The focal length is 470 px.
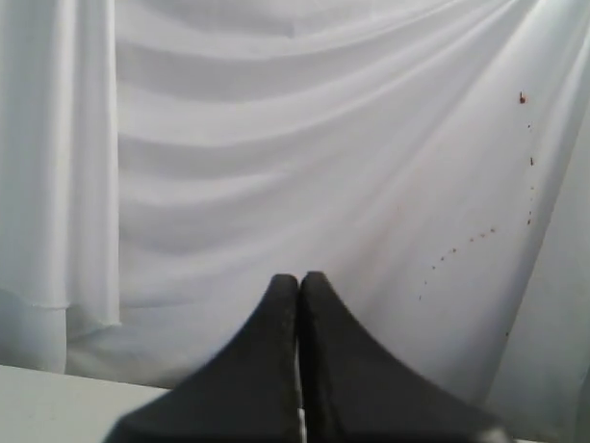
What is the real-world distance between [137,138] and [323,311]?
2.538 feet

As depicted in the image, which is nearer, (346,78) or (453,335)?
(346,78)

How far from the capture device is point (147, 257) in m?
0.879

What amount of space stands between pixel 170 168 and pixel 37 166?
0.203 metres

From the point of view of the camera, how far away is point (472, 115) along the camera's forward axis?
0.863 metres

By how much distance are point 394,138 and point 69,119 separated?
547 millimetres

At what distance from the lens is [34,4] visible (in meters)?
0.677

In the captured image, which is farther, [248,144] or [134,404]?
[248,144]

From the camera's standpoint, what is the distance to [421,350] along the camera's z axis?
0.958 m

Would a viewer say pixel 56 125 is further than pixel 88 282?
No

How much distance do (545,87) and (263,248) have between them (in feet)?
1.952

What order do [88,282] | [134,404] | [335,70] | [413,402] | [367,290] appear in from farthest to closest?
[367,290]
[88,282]
[335,70]
[134,404]
[413,402]

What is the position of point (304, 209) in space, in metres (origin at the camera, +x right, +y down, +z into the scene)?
(0.018, -0.022, 0.873)

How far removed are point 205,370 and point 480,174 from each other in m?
0.901

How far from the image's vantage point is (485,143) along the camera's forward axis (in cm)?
87.4

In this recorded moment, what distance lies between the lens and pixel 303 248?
0.890 meters

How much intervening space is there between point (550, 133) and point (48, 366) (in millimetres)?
992

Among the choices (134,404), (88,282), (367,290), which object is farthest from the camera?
(367,290)

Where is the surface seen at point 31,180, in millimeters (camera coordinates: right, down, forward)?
(-418, -65, 757)

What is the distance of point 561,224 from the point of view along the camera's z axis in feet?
2.966

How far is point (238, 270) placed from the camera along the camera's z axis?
35.03 inches

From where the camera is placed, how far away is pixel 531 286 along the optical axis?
3.068 feet

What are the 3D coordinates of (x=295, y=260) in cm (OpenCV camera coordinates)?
(0.0, 7.3, 89.4)
